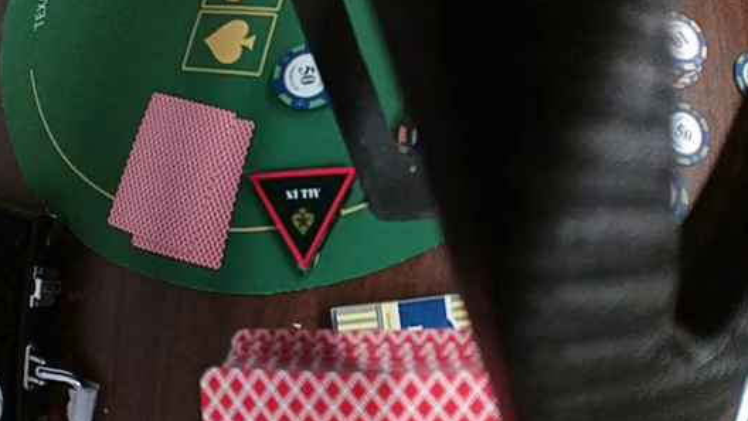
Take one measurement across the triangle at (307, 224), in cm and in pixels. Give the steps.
True size ≈ 5.1 cm
Opposite edges: (302, 171), (312, 265)
Apparent size = √((312 - 302)² + (265 - 171)²) = 95 px
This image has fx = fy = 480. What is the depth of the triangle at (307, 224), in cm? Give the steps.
Distance from the camera = focal length · true size / apparent size = 480 · 5.1 / 95 = 25.8 cm
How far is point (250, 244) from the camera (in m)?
0.262
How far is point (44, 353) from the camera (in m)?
0.258
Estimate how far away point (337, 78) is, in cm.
9.1
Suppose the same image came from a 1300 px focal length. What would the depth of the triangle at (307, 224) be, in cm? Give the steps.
Distance from the camera = focal length · true size / apparent size = 1300 · 5.1 / 95 = 69.8 cm
